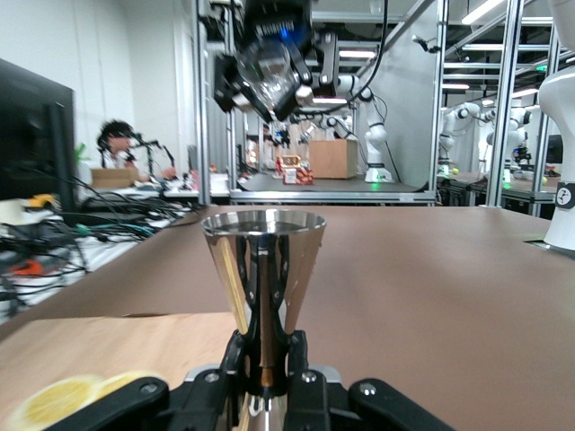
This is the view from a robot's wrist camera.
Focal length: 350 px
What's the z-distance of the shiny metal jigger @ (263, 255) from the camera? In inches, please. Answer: 4.3 in
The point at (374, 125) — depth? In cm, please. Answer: 257.0 cm
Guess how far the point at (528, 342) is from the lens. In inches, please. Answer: 15.1 in
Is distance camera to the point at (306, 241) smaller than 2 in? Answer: nope
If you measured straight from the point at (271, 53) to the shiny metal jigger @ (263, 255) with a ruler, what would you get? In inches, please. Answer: 12.4 in
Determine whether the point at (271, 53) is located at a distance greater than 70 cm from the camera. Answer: nope
